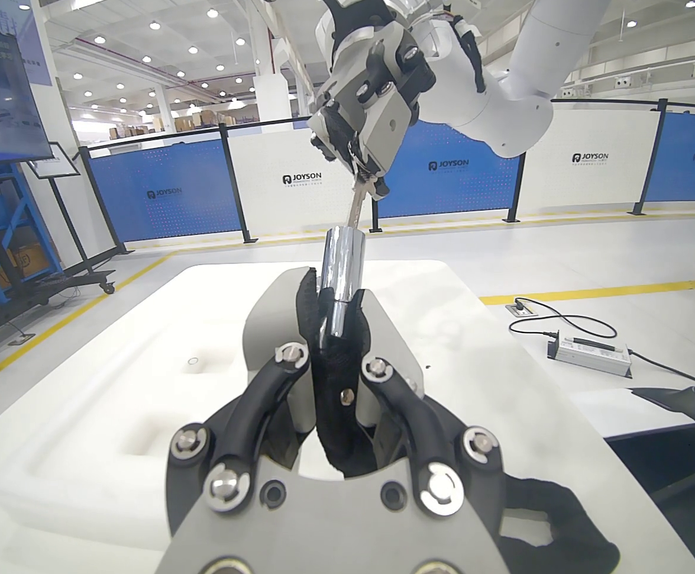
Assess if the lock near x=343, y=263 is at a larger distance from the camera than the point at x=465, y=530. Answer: Yes.
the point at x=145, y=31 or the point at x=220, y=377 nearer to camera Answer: The point at x=220, y=377.
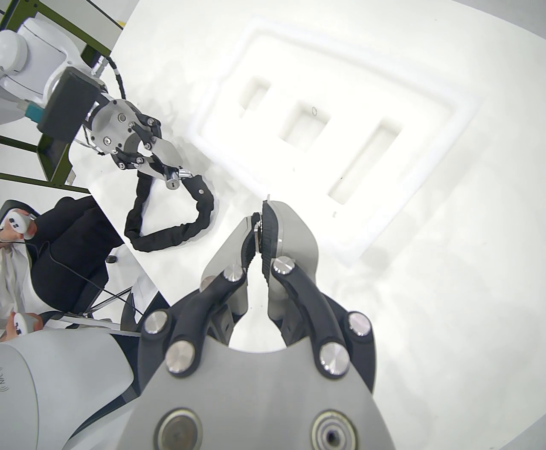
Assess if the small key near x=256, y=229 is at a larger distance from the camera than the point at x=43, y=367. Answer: No.
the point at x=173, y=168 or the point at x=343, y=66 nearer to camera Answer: The point at x=343, y=66.
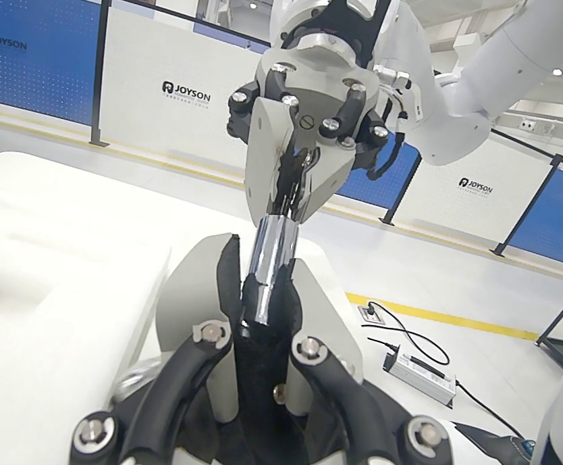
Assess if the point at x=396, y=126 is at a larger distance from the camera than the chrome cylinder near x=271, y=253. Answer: Yes.
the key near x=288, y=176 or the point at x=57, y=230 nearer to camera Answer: The key near x=288, y=176.
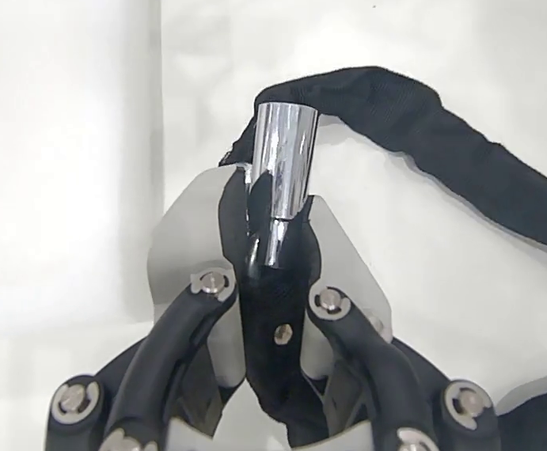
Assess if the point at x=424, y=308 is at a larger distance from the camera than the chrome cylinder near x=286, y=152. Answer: Yes.
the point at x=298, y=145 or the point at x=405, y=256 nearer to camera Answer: The point at x=298, y=145.
